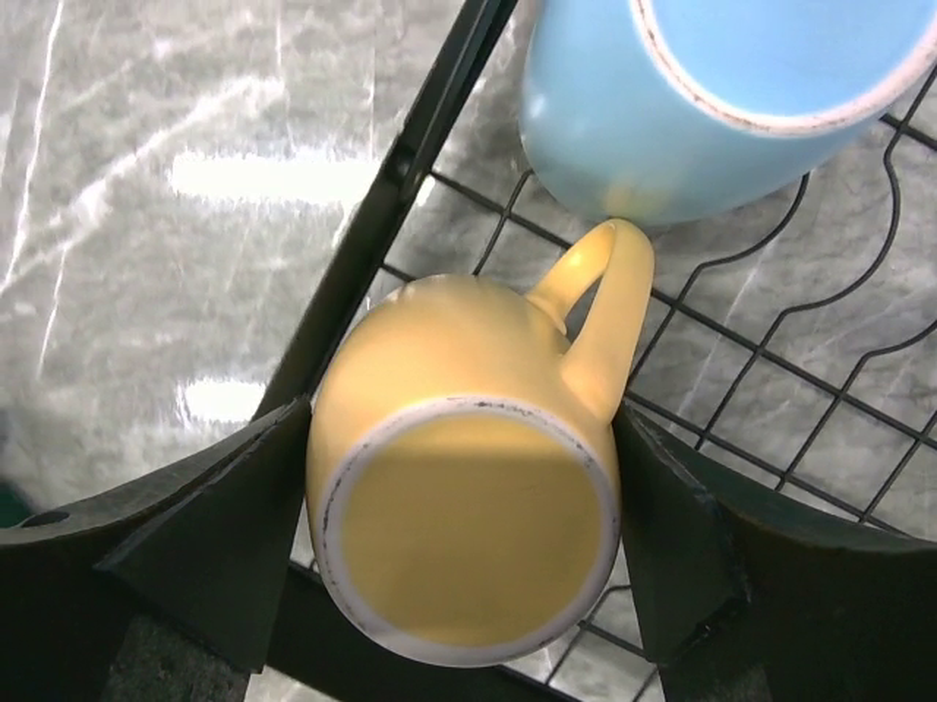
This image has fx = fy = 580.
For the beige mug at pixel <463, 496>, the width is 2.5 in.
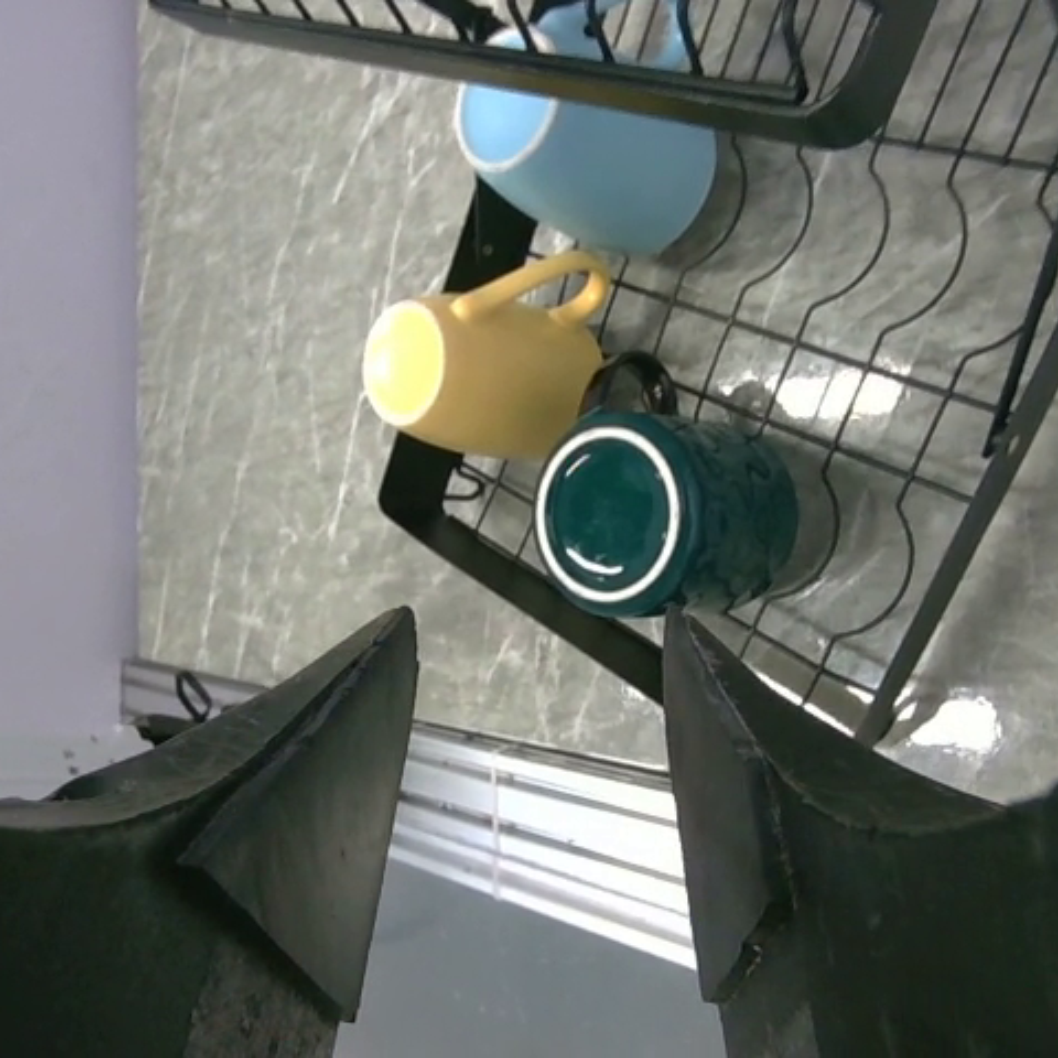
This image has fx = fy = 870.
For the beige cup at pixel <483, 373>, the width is 3.1 in.
